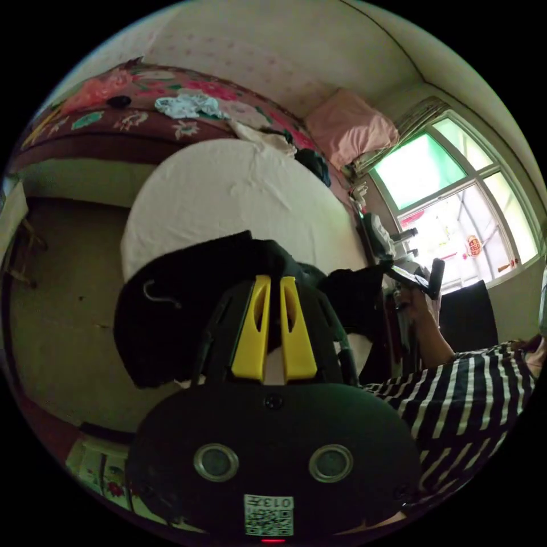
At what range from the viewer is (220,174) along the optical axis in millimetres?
438

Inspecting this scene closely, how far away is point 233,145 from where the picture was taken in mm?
519

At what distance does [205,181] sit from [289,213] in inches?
12.53

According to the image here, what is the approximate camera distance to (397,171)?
145.5 centimetres

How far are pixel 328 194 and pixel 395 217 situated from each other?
1233mm

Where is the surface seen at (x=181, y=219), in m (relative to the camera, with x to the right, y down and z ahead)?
(-0.225, -0.137, 0.329)

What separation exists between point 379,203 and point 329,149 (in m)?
0.876

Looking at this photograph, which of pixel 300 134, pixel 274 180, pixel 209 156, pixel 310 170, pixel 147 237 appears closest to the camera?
pixel 147 237

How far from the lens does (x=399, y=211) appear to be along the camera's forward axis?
4.810ft

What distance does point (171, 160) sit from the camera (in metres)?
0.341

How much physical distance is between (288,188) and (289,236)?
26.9 cm

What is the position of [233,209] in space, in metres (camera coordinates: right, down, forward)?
(-0.123, -0.196, 0.429)

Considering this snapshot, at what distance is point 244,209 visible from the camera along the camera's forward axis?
1.492 feet

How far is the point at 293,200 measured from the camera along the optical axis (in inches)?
24.78

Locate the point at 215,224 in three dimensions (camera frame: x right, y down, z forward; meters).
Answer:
(-0.156, -0.135, 0.381)

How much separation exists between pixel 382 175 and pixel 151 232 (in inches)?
97.77

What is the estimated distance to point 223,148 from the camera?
0.479 meters

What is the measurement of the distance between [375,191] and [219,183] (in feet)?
6.605

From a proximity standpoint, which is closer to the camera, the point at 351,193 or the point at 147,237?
the point at 147,237

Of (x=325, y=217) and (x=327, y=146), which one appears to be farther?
(x=327, y=146)

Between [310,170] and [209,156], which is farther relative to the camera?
[310,170]

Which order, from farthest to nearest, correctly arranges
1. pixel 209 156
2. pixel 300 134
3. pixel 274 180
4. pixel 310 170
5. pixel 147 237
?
pixel 300 134
pixel 310 170
pixel 274 180
pixel 209 156
pixel 147 237

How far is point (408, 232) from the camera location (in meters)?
1.185
